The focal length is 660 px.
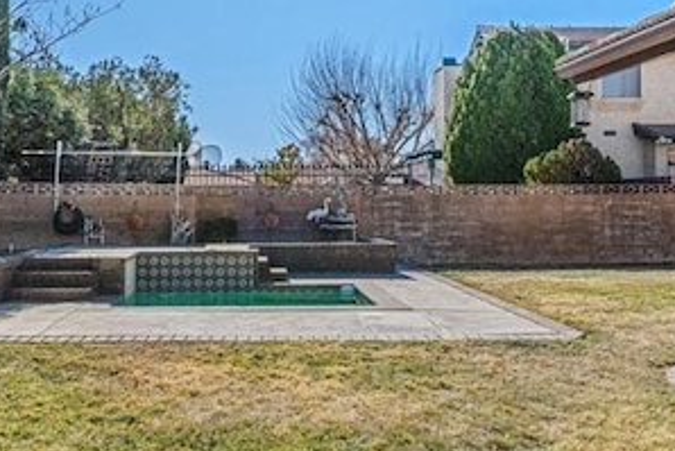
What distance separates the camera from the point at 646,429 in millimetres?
5105

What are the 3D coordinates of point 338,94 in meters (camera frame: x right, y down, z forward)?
(-0.08, -5.99, 29.94)

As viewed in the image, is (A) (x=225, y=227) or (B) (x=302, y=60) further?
(B) (x=302, y=60)

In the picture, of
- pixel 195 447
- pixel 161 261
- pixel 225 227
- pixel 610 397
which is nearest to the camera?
pixel 195 447

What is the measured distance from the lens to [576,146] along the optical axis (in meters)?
18.8

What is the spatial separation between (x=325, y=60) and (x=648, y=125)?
13.5 metres

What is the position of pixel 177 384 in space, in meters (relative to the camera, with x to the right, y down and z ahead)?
(-1.44, 1.41, 5.77)

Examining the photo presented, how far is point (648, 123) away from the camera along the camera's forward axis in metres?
24.5

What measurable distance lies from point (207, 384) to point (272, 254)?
908 cm

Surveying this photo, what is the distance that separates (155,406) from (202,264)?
8.14 m

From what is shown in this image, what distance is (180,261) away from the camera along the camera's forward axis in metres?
13.1

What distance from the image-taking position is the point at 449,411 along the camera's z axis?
5.31 meters

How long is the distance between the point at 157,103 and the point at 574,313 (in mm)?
22910

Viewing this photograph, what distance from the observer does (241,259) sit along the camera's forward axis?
13101 millimetres

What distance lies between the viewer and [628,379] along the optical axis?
6.49 metres

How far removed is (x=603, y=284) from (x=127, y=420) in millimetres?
11072

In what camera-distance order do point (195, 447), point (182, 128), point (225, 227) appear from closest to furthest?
point (195, 447) → point (225, 227) → point (182, 128)

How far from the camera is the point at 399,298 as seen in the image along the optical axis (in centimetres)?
1148

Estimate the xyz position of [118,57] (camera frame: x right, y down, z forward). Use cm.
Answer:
(-977, -745, 2810)

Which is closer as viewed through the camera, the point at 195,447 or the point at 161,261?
the point at 195,447

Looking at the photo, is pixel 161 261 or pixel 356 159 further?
pixel 356 159

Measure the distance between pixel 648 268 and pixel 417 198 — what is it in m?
5.79

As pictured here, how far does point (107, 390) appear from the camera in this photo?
5.51 metres
